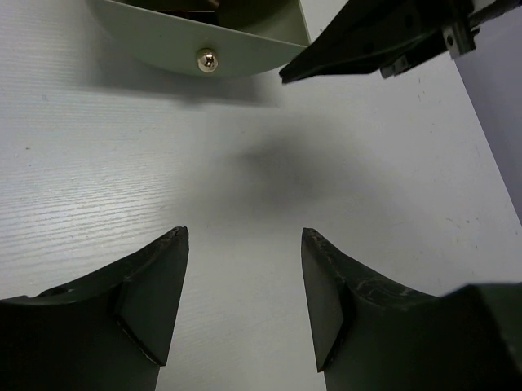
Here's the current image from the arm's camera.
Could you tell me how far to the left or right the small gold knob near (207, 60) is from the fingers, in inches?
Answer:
Probably 1.6 in to the left.
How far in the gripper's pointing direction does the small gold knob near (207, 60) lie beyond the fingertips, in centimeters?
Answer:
21.2 cm or so.
